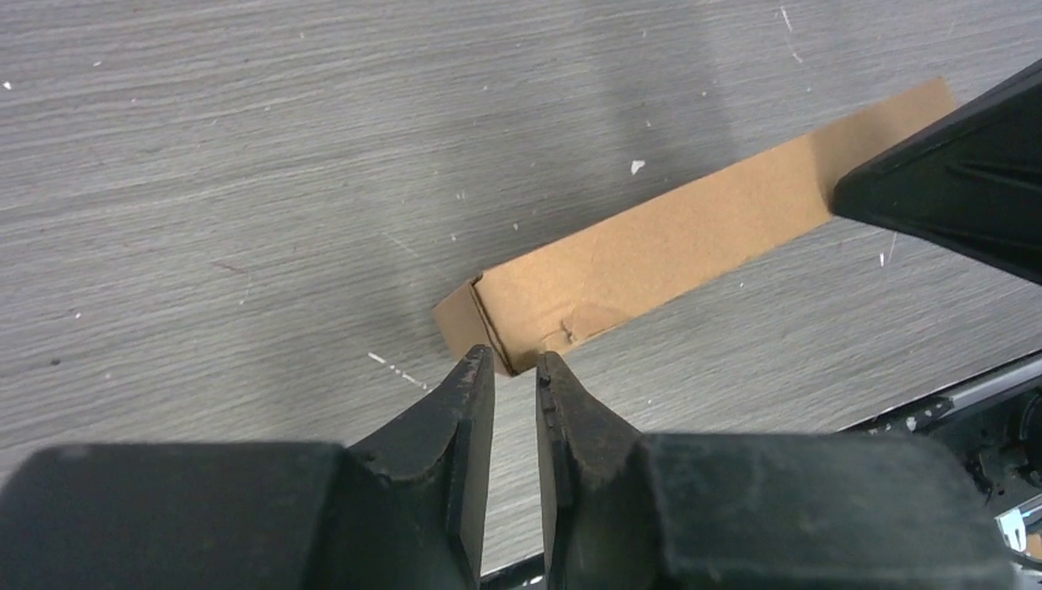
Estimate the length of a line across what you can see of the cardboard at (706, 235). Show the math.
Real size ~ 3.0 cm
Endpoints: (683, 185), (723, 272)
Size in the image = sqrt((723 - 683)**2 + (272 - 185)**2) = 96 px
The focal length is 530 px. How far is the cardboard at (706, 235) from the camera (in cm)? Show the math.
Depth = focal length * real size / size in the image = 530 * 3.0 / 96 = 16.6 cm
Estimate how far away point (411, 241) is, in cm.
27.5
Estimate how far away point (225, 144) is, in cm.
25.6
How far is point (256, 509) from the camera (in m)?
0.031
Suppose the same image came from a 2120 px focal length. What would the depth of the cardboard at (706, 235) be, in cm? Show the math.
Depth = focal length * real size / size in the image = 2120 * 3.0 / 96 = 66.2 cm
